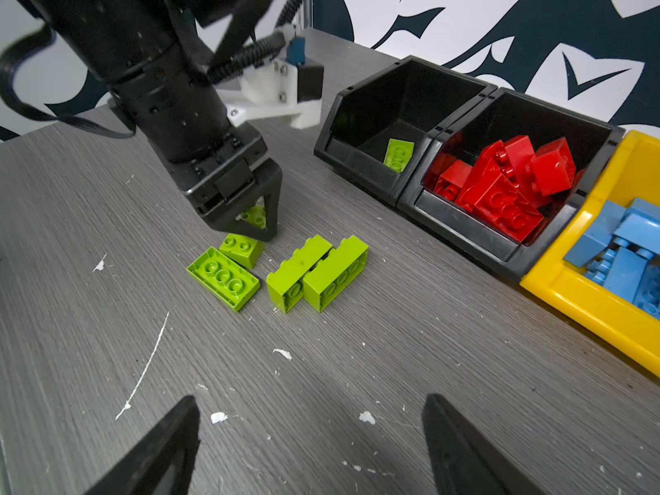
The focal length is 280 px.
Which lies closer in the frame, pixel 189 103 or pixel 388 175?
pixel 189 103

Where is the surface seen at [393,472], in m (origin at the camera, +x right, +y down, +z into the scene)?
(0.041, 0.136, 0.182)

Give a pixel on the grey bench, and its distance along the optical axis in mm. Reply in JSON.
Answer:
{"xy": [363, 364], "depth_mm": 221}

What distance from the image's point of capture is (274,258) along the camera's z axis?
27.8 cm

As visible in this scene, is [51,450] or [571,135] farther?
[571,135]

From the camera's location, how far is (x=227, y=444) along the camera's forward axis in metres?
0.185

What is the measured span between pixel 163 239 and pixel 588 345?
15.72 inches

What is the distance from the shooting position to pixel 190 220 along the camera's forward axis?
30.4cm

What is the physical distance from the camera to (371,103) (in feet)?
1.171

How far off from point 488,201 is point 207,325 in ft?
0.875

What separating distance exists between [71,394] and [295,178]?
0.930 ft

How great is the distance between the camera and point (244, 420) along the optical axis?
19.4cm

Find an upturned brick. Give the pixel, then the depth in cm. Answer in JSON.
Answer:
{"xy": [222, 277], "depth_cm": 25.2}

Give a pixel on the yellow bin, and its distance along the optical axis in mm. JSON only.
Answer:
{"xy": [621, 326], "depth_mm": 208}

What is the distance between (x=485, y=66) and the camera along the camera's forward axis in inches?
20.63

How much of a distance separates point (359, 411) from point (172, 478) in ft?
0.500

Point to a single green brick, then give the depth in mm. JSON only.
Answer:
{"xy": [399, 155], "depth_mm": 357}

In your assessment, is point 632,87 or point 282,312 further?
point 632,87

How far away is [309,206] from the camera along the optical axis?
321mm

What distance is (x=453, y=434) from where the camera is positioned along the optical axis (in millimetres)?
82

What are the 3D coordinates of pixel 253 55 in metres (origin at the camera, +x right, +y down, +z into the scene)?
(-0.048, -0.111, 0.169)
